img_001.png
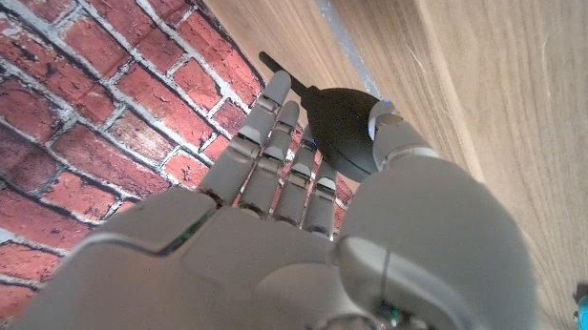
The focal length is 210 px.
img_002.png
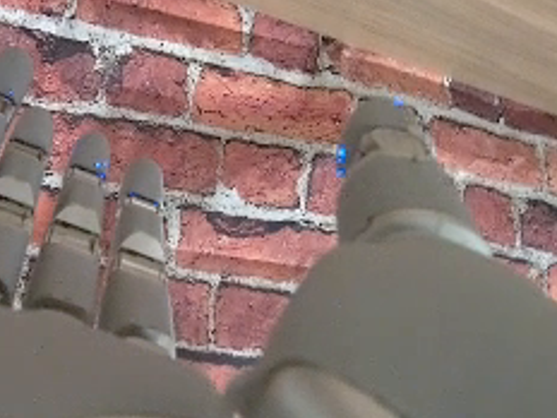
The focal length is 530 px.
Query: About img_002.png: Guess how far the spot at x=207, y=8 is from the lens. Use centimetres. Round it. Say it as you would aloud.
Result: fifty-six centimetres
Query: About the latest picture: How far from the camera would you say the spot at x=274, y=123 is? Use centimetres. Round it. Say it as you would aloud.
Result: sixty centimetres
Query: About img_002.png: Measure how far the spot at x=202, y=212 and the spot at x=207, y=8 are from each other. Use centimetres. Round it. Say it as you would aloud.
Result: twenty centimetres
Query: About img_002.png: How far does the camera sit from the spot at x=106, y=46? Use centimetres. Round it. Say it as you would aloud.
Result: fifty-one centimetres
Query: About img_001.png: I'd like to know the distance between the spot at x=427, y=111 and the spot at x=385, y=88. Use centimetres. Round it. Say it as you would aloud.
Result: five centimetres
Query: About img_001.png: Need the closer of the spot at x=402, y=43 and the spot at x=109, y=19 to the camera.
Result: the spot at x=402, y=43
